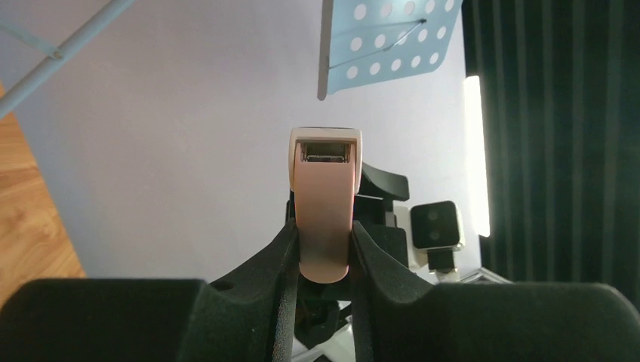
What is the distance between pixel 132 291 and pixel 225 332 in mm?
18

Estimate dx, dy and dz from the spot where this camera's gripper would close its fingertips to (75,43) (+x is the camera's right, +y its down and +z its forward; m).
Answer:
(-0.262, -0.167, 0.189)

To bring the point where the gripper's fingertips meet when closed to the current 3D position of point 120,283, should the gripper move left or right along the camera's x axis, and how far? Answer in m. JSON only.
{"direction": "left", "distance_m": 0.021}

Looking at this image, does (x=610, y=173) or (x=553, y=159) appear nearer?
(x=610, y=173)

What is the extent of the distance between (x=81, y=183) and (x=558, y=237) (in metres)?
2.56

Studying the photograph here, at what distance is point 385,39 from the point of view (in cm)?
49.0

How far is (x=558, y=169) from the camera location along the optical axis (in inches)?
82.07

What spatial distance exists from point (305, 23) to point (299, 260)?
649 millimetres

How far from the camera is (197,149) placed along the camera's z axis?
638 mm

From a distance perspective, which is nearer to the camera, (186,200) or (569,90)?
(186,200)

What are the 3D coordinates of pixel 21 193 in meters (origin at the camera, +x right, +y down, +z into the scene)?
(-0.424, 0.013, 0.449)

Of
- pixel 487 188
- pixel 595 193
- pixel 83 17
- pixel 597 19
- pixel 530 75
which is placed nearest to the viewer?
pixel 83 17

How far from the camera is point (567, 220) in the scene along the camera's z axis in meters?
2.08

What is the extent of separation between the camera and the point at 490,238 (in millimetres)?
2763

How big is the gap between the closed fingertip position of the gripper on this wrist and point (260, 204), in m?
0.57

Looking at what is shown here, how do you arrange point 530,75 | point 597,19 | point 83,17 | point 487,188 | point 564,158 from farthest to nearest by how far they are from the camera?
1. point 487,188
2. point 530,75
3. point 564,158
4. point 597,19
5. point 83,17

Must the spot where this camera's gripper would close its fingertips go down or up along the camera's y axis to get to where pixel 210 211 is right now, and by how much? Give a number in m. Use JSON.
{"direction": "down", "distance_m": 0.038}

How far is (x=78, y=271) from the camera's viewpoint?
543 millimetres

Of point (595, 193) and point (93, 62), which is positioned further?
point (595, 193)

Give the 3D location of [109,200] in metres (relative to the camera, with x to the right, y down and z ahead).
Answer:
(-0.399, 0.030, 0.595)

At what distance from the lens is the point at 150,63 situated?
581 mm

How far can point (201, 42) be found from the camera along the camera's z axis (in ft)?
1.98

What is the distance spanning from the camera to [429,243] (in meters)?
0.28

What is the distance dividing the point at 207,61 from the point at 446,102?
57.9 centimetres

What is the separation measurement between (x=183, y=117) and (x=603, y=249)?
2.35m

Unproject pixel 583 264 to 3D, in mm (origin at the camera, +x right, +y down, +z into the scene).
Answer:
(1613, 501, 2013)

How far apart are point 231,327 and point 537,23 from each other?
2674 millimetres
